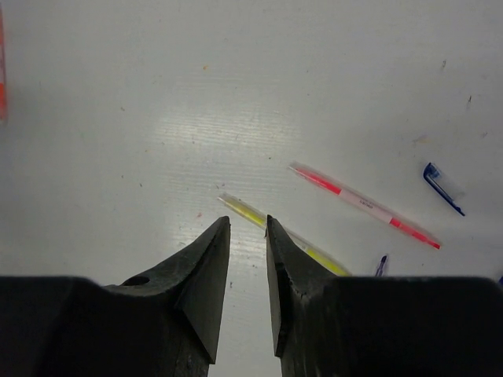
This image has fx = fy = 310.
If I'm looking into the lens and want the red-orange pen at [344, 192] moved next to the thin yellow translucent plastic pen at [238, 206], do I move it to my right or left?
Right.
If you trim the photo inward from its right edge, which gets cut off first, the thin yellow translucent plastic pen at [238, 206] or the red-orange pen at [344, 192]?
The red-orange pen.
